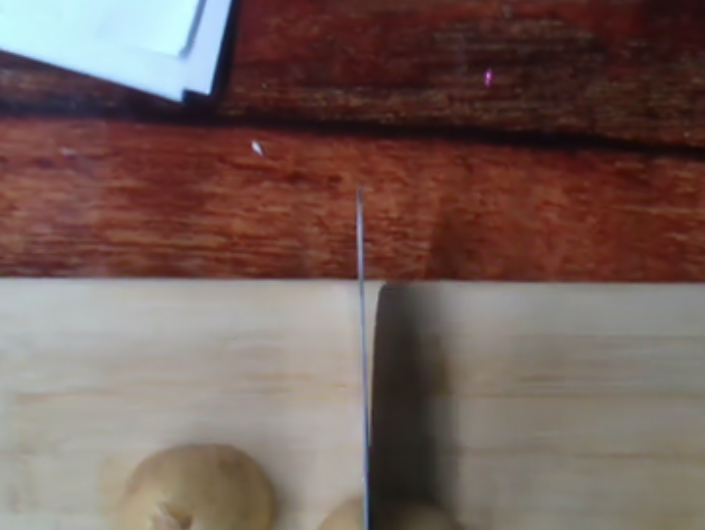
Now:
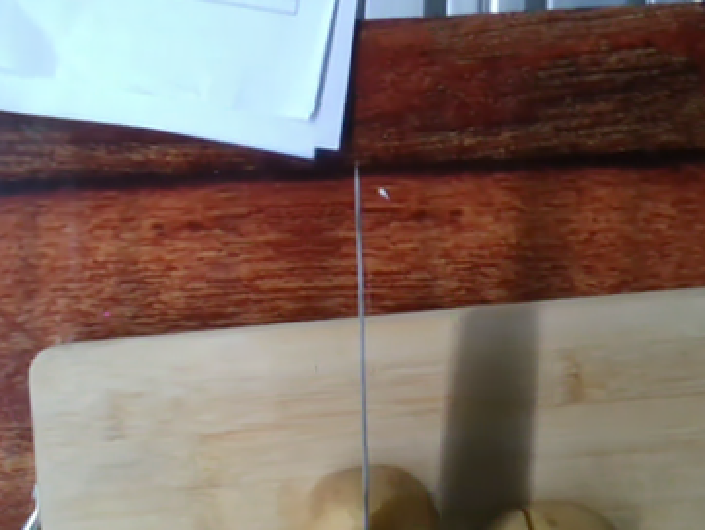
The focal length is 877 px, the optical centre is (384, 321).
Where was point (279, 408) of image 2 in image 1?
[111, 371]
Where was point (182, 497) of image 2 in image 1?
out of view
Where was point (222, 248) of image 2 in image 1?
[72, 191]
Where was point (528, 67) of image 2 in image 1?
[426, 28]
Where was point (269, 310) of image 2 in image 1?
[118, 265]
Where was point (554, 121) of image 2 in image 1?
[448, 90]
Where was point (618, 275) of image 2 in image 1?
[501, 263]
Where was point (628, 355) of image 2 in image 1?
[498, 348]
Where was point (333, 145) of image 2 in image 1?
[205, 88]
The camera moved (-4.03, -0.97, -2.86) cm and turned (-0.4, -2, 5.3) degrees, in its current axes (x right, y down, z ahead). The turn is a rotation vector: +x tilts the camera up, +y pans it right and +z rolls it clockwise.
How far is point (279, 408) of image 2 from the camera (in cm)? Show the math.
Match in image 1: (111, 371)
Lens distortion: small
Corrected for the turn = (111, 371) rotated by (0.4, 2, -5.3) degrees = (150, 388)
Disparity in x = 150 − 279 = -129 px
Pixels from centre = 150 − 384 = -234 px
Depth = (focal length × move right − pixels from centre × move ahead) / disparity = (877 × (-4.03) − (-234) × (-2.86)) / (-129) = (-3534.31 − 669.24) / (-129) = -4203.55 / (-129) = 32.6 cm
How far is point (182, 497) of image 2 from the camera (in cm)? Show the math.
Match in image 1: out of view, so can't triangulate
Estimated depth ≈ 33.0 cm
